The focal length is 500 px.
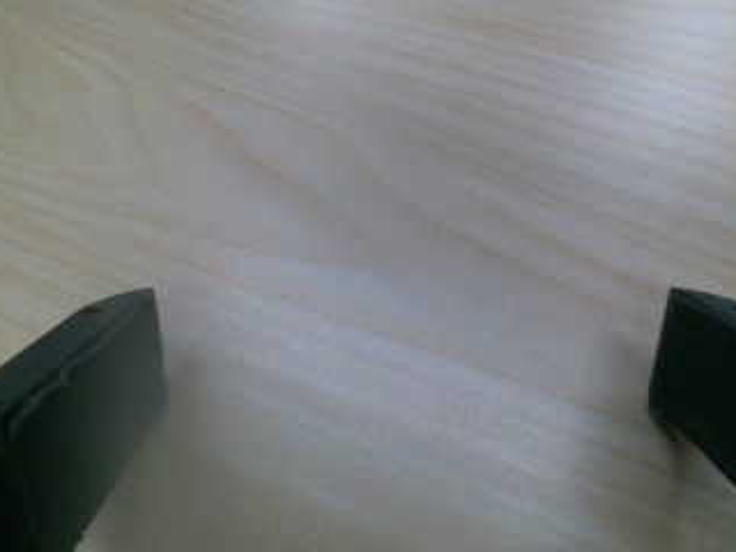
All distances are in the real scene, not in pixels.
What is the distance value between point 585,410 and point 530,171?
0.210ft

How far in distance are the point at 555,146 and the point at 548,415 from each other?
0.075 metres

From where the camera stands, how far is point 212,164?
14.1 cm

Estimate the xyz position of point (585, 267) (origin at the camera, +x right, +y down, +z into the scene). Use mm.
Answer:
(54, -2, 124)

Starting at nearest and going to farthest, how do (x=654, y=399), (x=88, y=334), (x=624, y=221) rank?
1. (x=88, y=334)
2. (x=654, y=399)
3. (x=624, y=221)

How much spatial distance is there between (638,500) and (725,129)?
0.106 metres

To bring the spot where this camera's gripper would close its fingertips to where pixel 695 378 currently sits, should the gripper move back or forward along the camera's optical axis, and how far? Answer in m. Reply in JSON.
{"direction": "back", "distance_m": 0.032}

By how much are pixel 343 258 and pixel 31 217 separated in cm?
8.8

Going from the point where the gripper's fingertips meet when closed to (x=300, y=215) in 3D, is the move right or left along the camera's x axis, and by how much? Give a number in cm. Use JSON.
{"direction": "left", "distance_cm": 2.6}

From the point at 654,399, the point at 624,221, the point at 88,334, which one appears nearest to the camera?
the point at 88,334

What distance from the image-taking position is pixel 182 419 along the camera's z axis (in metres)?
0.111

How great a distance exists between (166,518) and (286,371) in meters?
0.038

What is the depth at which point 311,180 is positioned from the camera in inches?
5.40

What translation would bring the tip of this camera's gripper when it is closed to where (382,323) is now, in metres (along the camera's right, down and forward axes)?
(-0.004, 0.003, 0.007)

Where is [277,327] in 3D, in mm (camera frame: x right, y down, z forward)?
(-22, 12, 119)

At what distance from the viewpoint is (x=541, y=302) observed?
121mm

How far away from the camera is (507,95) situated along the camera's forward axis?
14.8 cm

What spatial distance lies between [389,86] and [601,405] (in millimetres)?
105

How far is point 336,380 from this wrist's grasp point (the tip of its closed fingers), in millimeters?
21

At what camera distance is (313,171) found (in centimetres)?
13.8

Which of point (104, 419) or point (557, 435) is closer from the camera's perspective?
point (104, 419)

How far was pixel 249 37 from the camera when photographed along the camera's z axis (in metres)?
0.162

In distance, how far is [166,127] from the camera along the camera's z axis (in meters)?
0.147

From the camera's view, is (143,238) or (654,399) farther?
(143,238)

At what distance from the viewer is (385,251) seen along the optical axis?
0.417 ft

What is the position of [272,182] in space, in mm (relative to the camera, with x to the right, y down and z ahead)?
(-26, -26, 137)

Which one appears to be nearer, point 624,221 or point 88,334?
point 88,334
